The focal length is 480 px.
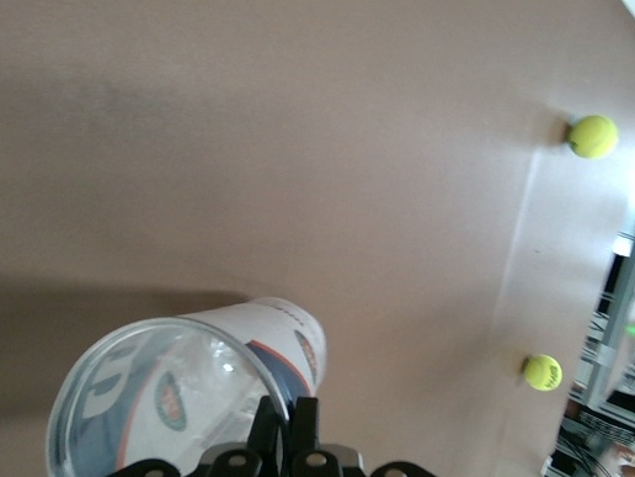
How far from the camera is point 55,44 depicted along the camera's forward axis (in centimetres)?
22.2

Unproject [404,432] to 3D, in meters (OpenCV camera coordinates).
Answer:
(0.114, 0.253, 0.612)

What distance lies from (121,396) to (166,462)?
97mm

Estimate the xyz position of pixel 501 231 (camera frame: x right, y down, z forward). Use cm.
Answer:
(26.2, -1.0, 67.8)

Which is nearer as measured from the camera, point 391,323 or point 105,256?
point 105,256

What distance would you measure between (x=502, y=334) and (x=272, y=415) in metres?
0.74

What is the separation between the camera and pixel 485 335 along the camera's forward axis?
742 mm

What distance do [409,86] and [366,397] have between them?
321 mm

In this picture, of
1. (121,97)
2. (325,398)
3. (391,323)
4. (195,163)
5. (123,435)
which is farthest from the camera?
(391,323)

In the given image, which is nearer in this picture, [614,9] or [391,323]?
[391,323]

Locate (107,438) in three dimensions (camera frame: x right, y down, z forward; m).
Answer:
(-0.086, 0.082, 0.191)

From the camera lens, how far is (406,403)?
596 mm

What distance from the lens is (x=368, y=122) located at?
1.316 feet

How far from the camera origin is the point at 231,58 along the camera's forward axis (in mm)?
291

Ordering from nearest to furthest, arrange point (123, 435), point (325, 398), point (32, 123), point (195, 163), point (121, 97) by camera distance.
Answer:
point (123, 435) → point (32, 123) → point (121, 97) → point (195, 163) → point (325, 398)

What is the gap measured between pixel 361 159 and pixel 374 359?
222mm

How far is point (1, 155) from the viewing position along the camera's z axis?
0.22 meters

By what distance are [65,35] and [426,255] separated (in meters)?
0.41

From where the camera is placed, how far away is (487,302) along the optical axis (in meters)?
0.71

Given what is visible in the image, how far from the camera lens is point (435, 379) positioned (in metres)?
0.64

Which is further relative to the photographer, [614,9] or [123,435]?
[614,9]

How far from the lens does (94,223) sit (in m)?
0.25

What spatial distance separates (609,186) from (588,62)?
0.45 m
